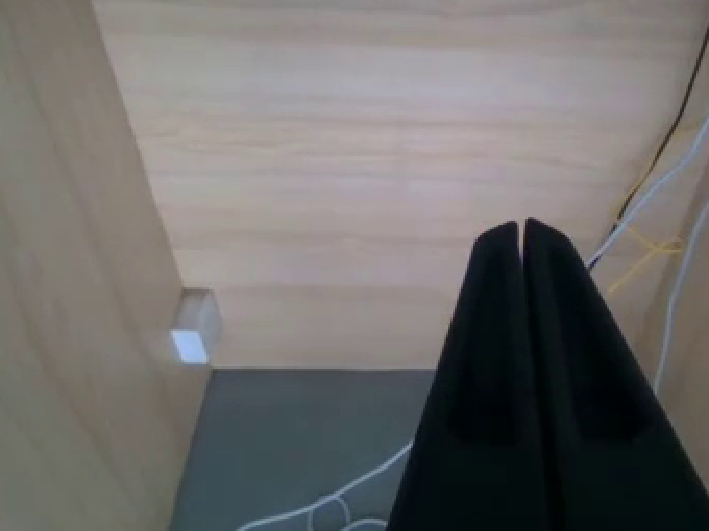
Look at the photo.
<question>Check whether the distance from the camera to pixel [57, 15] is below 40cm.</question>
<answer>Nope.</answer>
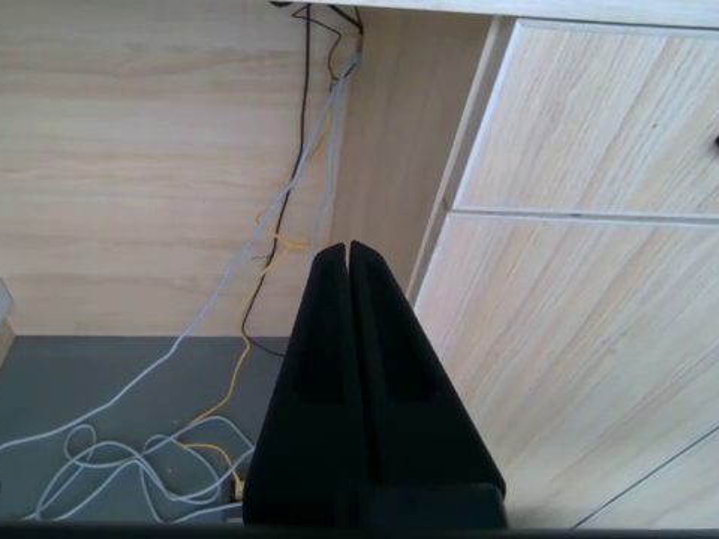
<question>Check whether the distance from the camera to pixel [465, 59] is below 80cm.</question>
<answer>Yep.</answer>
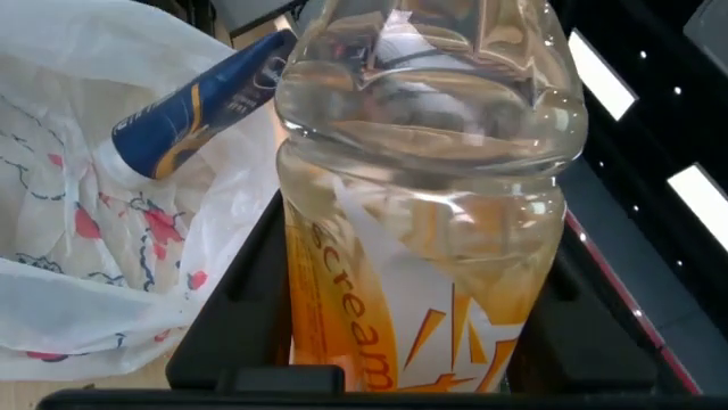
<question>Check whether the distance from the camera to pixel [678, 37] is below 200cm.</question>
<answer>Nope.</answer>
